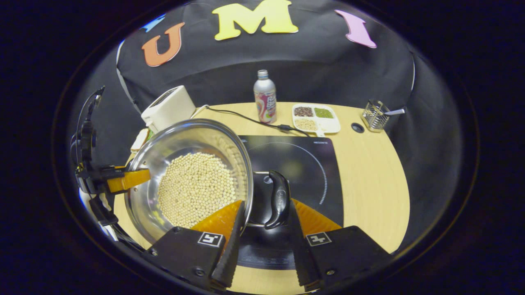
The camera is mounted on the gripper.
Query: How much jaw opening does the bottle require? In centimetres, please.
Result: That'd be about 6.4 cm.
Query: Can you estimate how far the bottle at (265, 97) is from the black cooktop at (303, 164)? In centimetres, please.
Result: ~23.9 cm
